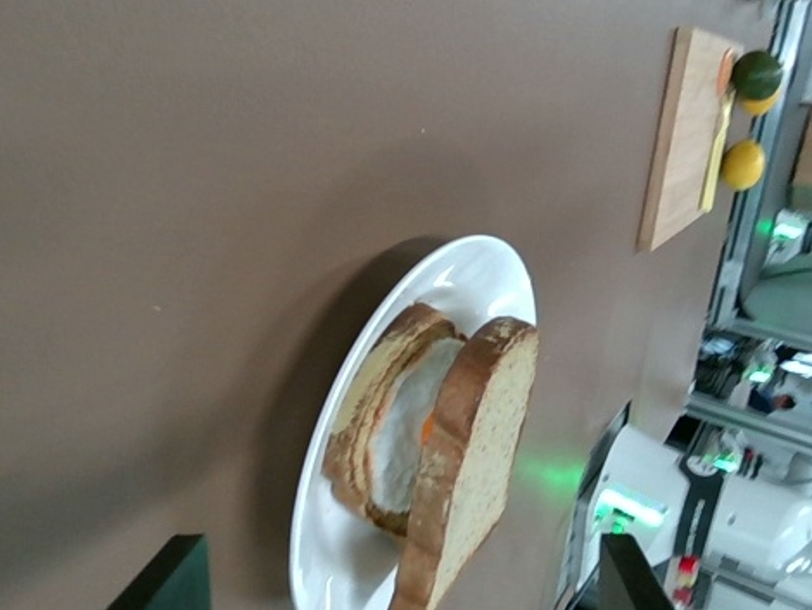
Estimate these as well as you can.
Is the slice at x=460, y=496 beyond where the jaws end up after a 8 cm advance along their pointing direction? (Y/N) Y
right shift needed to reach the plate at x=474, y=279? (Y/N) Y
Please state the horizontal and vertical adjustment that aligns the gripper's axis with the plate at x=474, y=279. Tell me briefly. You'd move 2.4 cm to the right and 5.4 cm up.
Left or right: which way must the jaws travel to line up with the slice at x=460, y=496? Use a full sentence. The lateral correction needed for the slice at x=460, y=496 is to the right.
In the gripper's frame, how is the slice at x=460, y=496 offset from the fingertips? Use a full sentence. It's 1.6 cm to the right, 4.2 cm down and 13.9 cm forward in the gripper's frame.
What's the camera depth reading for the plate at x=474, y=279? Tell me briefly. The plate at x=474, y=279 is at a depth of 35.9 cm.
